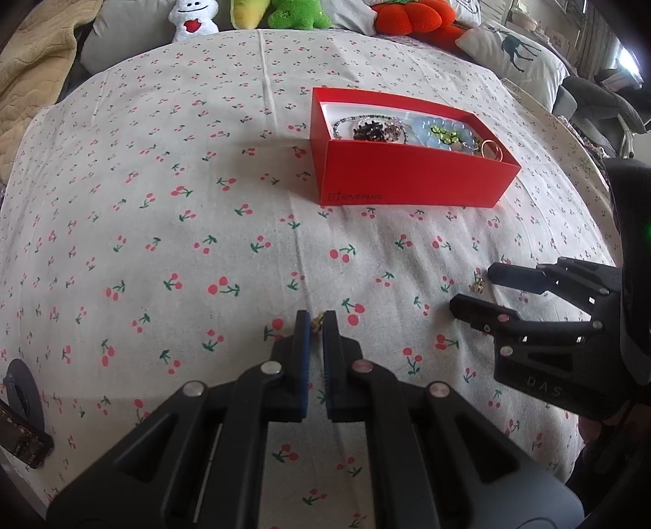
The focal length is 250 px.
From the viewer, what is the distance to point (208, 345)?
0.391ft

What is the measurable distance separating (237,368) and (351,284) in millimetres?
81

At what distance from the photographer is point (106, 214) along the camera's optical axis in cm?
14.9

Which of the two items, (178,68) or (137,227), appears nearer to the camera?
(137,227)

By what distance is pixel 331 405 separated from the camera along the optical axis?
0.064m

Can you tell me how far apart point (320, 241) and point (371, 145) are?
68 mm

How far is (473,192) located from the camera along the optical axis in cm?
17.8

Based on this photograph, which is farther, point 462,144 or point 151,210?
point 462,144

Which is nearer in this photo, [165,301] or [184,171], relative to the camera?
[165,301]

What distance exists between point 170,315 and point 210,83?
0.304 m

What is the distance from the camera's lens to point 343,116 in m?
0.185

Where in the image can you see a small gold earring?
[317, 321]

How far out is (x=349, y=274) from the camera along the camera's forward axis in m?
0.151

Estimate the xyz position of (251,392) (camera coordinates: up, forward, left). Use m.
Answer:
(-0.041, 0.065, 0.019)

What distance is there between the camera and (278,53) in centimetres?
29.7

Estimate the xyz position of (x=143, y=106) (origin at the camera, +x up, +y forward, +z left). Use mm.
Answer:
(200, 229, 228)

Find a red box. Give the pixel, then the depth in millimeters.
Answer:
[407,178], 162 millimeters

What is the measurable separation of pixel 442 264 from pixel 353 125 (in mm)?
128

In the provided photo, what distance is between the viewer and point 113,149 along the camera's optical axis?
0.630ft
